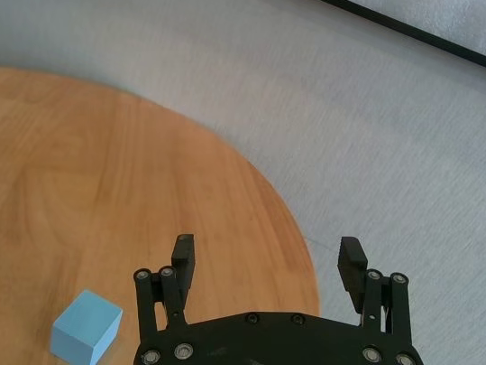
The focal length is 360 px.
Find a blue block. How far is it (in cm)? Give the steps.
Position in the image: (85, 329)
Endpoints: (61, 315), (109, 344)
Span in the image = √((109 - 61)² + (344 - 315)²) = 56 px
Actual span ≈ 3.6 cm
Distance = focal length × actual span / span in the image = 360 × 3.6 / 56 = 23.1 cm
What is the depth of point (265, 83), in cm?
53.0
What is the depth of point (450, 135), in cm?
48.5
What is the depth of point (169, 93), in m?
0.58
